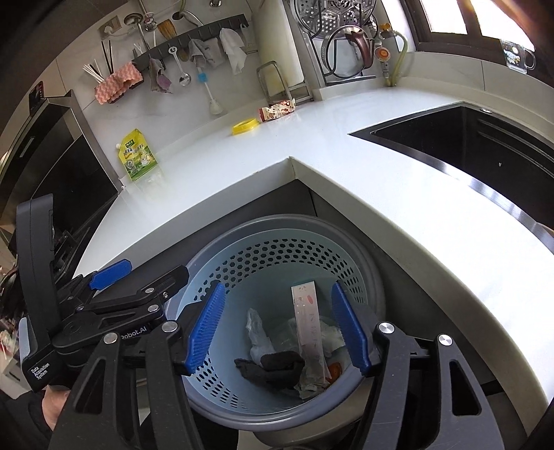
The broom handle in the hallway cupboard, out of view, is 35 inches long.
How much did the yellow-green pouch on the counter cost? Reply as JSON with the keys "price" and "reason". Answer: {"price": null, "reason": "The photo can't show what the pouch cost."}
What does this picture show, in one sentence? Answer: A black gripper with blue-padded fingers is in front of a round perforated basket holding some rubbish, below a white kitchen counter with a dark sink and utensils hanging on the wall.
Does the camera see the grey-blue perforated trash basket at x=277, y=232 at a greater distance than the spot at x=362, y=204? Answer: yes
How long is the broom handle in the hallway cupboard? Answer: 35 inches
